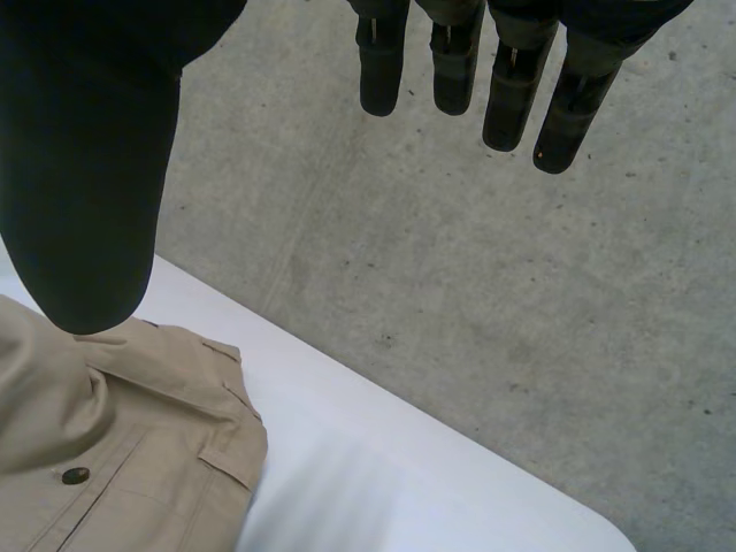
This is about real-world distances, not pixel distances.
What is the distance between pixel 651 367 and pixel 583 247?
7.49 inches

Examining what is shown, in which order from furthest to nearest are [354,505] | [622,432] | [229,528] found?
[622,432] > [354,505] > [229,528]

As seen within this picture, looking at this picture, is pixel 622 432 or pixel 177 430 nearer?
pixel 177 430

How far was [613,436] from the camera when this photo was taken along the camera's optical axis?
647 mm

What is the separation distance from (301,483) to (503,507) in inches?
11.04

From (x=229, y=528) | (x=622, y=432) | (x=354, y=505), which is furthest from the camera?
(x=622, y=432)

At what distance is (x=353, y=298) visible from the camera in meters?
0.725

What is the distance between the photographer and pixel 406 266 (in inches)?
27.40

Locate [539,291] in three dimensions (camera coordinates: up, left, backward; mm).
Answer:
(-28, -252, -649)

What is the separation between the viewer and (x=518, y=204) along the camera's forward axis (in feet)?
2.103

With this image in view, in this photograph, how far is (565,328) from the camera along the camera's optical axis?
0.646m

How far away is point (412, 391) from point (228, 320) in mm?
311

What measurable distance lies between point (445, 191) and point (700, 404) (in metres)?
0.455

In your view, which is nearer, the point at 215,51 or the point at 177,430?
the point at 177,430

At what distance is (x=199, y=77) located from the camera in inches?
29.42

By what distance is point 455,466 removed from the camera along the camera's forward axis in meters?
0.611

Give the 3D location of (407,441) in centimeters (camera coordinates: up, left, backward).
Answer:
(-22.9, -5.9, -61.5)

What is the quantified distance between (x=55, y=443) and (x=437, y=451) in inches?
18.19

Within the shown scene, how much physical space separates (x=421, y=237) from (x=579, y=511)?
0.457 metres

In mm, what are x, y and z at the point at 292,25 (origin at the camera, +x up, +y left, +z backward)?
(380, 110, -694)

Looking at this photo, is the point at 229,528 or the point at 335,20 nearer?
the point at 229,528

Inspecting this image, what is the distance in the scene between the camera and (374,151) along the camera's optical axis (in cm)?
68.6

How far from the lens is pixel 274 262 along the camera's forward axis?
754 millimetres
